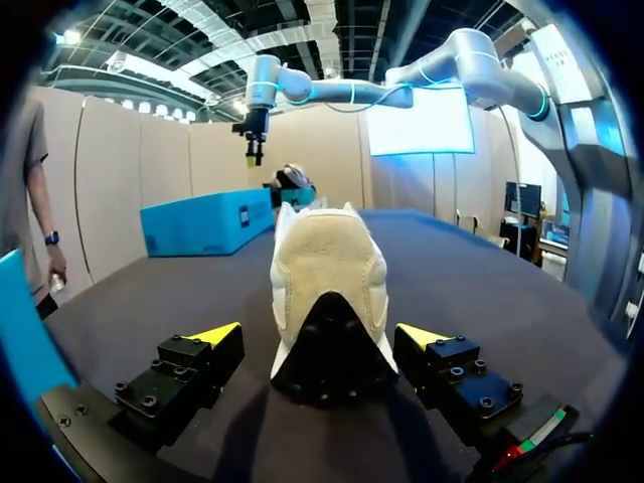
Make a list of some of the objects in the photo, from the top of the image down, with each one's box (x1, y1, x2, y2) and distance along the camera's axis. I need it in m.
- white display screen: [366, 86, 474, 156], 1.374 m
- blue cardboard box: [281, 187, 316, 209], 1.992 m
- blue cardboard box: [140, 188, 274, 257], 0.428 m
- white shoe: [271, 203, 397, 378], 0.103 m
- chair: [457, 209, 476, 234], 1.710 m
- chair: [472, 216, 509, 249], 1.460 m

